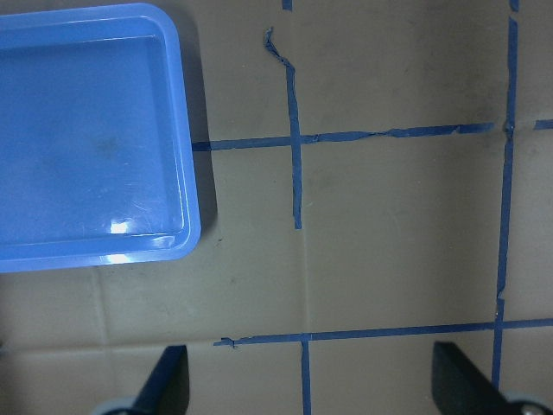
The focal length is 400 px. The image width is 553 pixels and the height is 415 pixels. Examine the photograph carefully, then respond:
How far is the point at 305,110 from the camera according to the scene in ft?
1.448

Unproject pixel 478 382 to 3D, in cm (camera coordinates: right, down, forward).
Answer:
(5.7, 5.2, 11.6)

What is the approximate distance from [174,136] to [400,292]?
32.3 centimetres

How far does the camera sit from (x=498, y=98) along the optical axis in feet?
1.442

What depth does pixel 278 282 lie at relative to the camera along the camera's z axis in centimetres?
48.1

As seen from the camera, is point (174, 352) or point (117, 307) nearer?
point (174, 352)

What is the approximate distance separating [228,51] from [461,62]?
252 millimetres

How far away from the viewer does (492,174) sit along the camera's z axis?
0.456m

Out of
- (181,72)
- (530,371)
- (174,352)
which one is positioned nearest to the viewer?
(174,352)

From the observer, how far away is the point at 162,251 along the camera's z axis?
1.446 feet

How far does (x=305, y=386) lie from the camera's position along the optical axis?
51.0 cm

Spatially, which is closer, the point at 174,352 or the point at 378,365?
the point at 174,352

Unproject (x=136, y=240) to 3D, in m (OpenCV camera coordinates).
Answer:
(-0.169, 0.042, 0.462)

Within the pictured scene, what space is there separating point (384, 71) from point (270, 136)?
0.467 ft

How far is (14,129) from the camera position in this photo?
0.443 meters

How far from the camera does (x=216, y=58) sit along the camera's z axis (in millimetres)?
430

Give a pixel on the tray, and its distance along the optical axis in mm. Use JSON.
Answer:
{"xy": [104, 147], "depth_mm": 448}

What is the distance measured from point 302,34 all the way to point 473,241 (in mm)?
308
